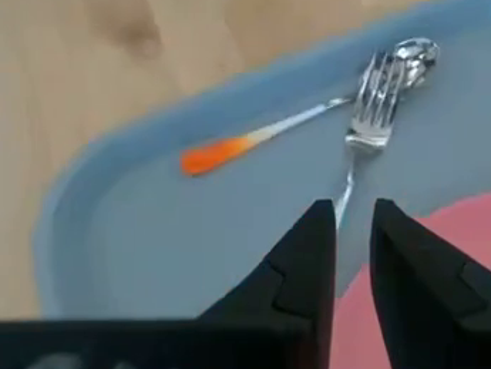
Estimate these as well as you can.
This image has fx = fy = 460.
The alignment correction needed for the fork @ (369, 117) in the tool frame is 2 cm to the right and 3 cm down.
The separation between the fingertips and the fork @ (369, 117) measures 19 cm.
